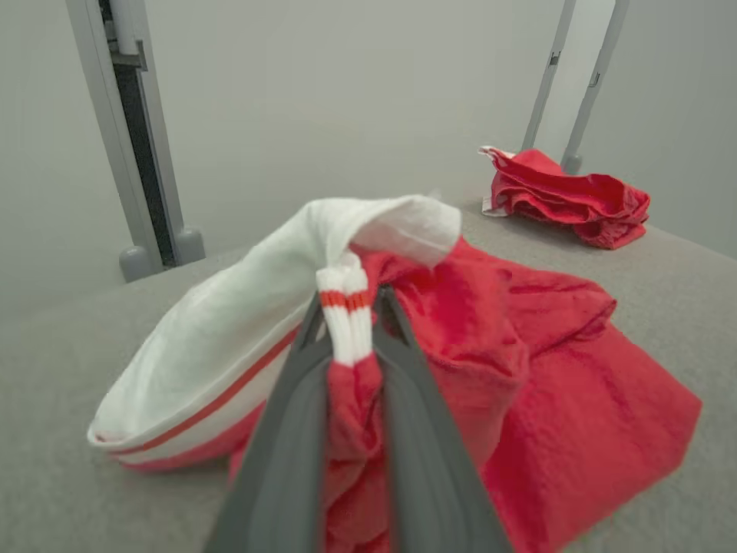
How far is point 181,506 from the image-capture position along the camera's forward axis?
0.479ft

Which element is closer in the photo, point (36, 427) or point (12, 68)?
point (36, 427)

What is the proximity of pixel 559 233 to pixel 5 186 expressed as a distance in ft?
1.998

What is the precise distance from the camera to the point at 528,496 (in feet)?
0.467

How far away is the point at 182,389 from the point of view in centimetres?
12.9

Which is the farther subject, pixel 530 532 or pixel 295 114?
pixel 295 114

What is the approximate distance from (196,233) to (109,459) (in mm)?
492

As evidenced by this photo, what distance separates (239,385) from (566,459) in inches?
4.91

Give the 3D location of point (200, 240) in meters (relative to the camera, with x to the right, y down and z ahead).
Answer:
(-0.273, -0.059, 0.606)

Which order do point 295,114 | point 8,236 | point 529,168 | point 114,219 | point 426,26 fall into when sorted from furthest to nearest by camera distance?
1. point 426,26
2. point 295,114
3. point 114,219
4. point 8,236
5. point 529,168

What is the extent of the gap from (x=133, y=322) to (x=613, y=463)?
0.261 m

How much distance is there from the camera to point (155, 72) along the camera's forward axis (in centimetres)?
45.6

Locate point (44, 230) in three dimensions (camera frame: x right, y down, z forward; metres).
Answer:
(-0.404, -0.058, 0.450)

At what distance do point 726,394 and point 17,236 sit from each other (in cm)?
68.6

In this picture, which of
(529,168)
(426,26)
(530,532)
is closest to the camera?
(530,532)

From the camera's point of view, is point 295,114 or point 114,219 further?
point 295,114

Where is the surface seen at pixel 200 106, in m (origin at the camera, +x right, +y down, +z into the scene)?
(-0.233, -0.237, 0.509)

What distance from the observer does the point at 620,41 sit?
920 mm

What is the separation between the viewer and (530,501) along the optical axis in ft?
0.465

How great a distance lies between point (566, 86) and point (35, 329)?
124.6 cm

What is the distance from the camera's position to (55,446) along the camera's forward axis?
0.161 meters

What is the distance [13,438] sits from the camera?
0.163 m

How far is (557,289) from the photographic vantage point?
0.182 metres
